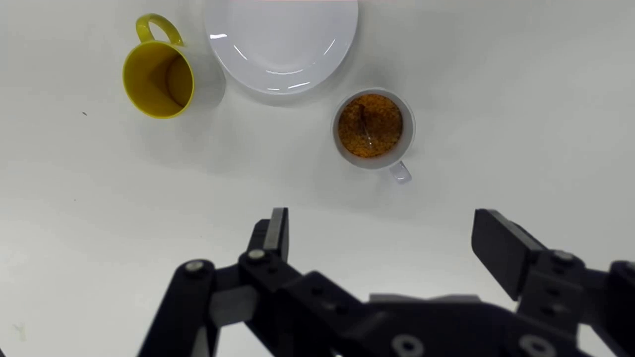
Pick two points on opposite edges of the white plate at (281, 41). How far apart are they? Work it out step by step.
Real size ≈ 17.8 cm
Opposite edges: (212, 47), (349, 47)
Size in pixels = 349 - 212 = 137 px
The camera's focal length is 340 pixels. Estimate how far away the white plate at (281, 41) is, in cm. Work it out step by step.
Depth = focal length · real size / size in pixels = 340 · 17.8 / 137 = 44.2 cm
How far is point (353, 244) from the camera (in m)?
0.493
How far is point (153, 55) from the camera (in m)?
0.391
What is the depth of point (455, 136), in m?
0.442
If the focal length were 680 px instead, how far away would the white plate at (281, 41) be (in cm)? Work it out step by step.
Depth = focal length · real size / size in pixels = 680 · 17.8 / 137 = 88.4 cm
